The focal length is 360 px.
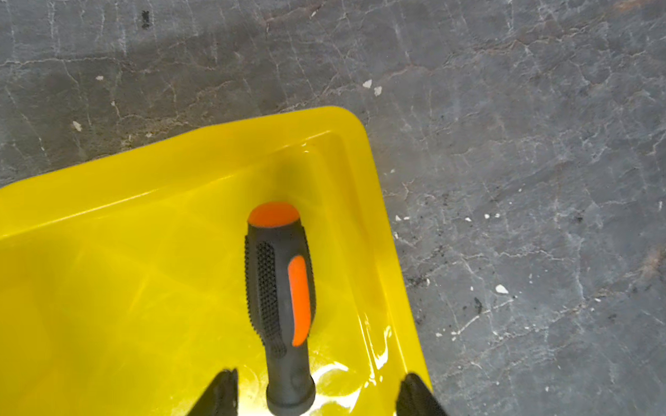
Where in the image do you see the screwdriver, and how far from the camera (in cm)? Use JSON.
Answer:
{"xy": [281, 302], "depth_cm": 13.2}

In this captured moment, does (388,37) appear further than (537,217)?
No

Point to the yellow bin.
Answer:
[109,175]

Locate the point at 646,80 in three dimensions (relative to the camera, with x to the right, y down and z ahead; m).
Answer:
(0.221, -0.085, 0.253)

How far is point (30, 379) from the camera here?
164 mm

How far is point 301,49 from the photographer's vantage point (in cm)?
20.2

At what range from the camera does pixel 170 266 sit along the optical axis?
19.3cm

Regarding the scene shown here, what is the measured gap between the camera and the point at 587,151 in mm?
247

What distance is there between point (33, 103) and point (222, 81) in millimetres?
96

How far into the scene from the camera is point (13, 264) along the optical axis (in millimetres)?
170

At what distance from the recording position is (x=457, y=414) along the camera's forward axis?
24.2 centimetres

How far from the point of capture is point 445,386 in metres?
0.238

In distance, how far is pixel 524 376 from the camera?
250 mm

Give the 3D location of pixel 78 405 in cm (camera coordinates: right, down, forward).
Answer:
(-13.3, 9.6, 18.8)

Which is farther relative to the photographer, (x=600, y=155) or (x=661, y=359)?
(x=661, y=359)

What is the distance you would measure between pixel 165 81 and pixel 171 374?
151 mm

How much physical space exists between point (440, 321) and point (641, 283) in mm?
157

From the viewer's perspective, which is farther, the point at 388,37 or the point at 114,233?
the point at 388,37
